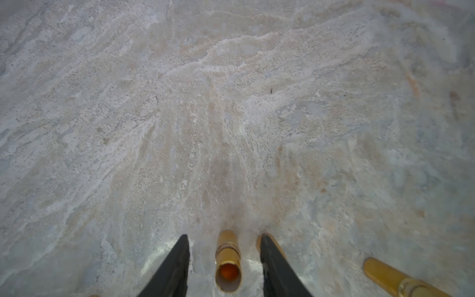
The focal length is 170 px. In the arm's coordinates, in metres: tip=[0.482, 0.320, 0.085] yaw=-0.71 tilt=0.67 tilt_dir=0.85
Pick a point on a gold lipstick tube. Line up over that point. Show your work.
Gold lipstick tube: pixel (228, 262)
Spot straight below the gripper: (227, 220)
Gap right in the image ≈ 0.000 m
Gap up in the image ≈ -0.013 m
Image right, in the arm's axes = (cos(yaw), sin(yaw)) = (cos(-0.71), sin(-0.71)) = (0.758, -0.652)
Image up, in the arm's axes = (-sin(yaw), cos(yaw)) = (0.652, 0.758)
Move = gap right × image right + gap up × image up = 0.000 × (0.758, -0.652) + (-0.013) × (0.652, 0.758) = (-0.008, -0.010) m
New position = tip + move = (0.482, 0.320) + (-0.008, -0.010) = (0.474, 0.310) m
Distance to move = √((-0.008)² + (-0.010)²) = 0.013 m
Lined up before the move (within 0.02 m)? 0.013 < 0.02, so yes
